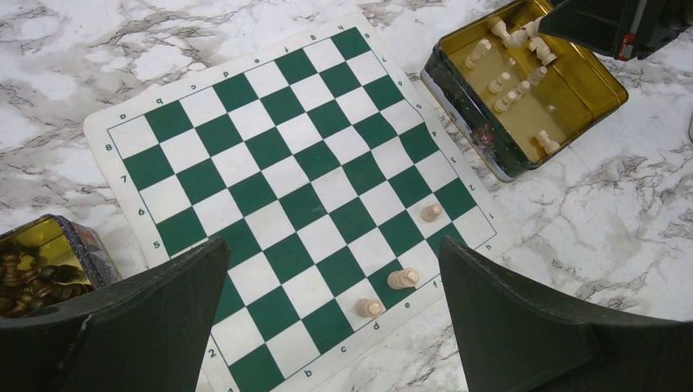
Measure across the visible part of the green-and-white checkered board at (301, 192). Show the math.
Real size ≈ 33.1 cm
Opposite edges: (234, 60), (376, 341)
Apparent size = √((376 - 234)² + (341 - 60)²) = 315 px
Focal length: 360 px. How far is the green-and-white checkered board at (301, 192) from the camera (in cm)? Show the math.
Distance = focal length × real size / apparent size = 360 × 33.1 / 315 = 37.8 cm
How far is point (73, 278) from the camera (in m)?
0.300
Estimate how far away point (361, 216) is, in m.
0.364
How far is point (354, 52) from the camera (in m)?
0.418
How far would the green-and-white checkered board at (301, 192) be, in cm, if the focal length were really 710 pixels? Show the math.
Distance = focal length × real size / apparent size = 710 × 33.1 / 315 = 74.6 cm
